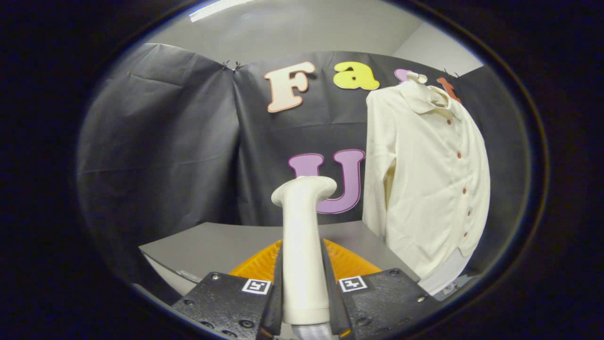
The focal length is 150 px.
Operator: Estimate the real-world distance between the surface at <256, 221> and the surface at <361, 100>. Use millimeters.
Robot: I get 771 millimeters.
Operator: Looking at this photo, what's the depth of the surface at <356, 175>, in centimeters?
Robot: Depth: 57.2 centimeters.
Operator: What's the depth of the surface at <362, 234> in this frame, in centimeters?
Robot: Estimated at 29.6 centimeters.
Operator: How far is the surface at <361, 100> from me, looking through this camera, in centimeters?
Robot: Approximately 59.5 centimeters.
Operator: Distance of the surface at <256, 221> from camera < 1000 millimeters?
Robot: yes
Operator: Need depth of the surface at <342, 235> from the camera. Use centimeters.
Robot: Depth: 31.1 centimeters.
